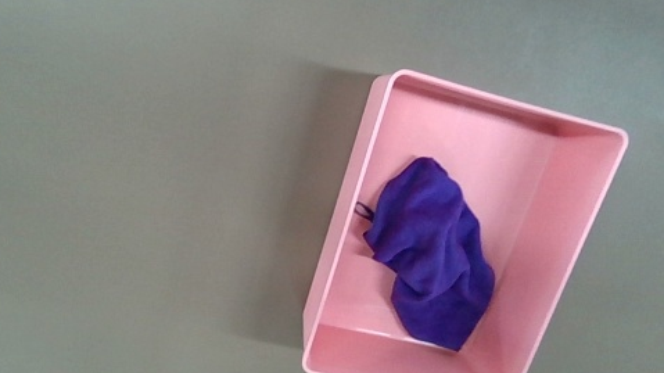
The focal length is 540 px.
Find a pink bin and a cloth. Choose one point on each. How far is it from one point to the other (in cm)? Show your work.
Pink bin: at (534, 168), depth ≈ 61.4 cm
Cloth: at (423, 233), depth ≈ 59.1 cm
Gap across the image ≈ 15.4 cm
Depth gap = 61.4 − 59.1 = 2.3 cm
Straight-line distance = √(gap across the image² + depth gap²) = √(15.4² + 2.3²) = 15.6 cm
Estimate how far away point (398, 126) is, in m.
0.594
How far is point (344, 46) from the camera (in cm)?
56.7
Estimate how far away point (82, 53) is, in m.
0.556
